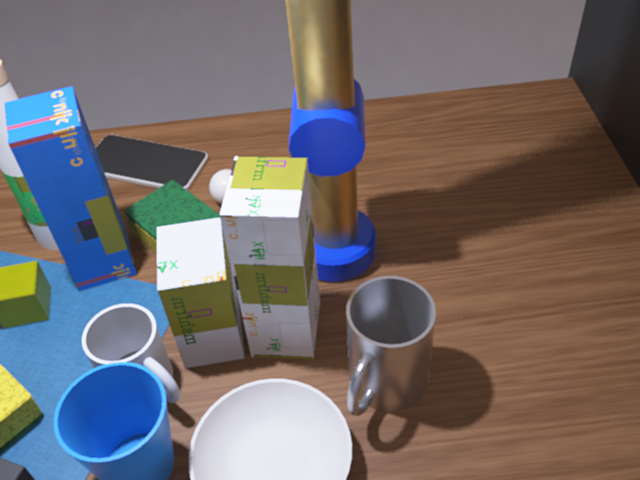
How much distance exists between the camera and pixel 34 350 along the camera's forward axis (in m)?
0.74

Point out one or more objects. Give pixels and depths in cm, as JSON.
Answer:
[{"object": "cup", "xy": [117, 423], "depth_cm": 64.5}]

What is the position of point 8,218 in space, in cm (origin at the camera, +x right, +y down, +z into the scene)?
(-38.0, -2.6, 87.5)

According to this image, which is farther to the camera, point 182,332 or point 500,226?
point 500,226

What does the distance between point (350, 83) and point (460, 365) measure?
291 millimetres

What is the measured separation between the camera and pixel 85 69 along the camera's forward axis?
2209 mm

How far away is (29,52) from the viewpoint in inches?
90.29

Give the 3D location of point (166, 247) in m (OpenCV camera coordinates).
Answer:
(-0.140, 0.007, 0.656)

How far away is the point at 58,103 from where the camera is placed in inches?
26.35

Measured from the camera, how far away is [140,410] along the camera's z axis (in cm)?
64.1

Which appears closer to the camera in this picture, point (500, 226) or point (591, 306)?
point (591, 306)

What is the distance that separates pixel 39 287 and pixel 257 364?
0.805 ft

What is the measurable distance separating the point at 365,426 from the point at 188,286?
0.680 ft

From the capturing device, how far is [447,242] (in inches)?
31.85

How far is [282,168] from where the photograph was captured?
0.60 metres

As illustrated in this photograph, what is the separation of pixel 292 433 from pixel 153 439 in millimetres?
141

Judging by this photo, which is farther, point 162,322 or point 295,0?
point 162,322

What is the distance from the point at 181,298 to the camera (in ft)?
2.08
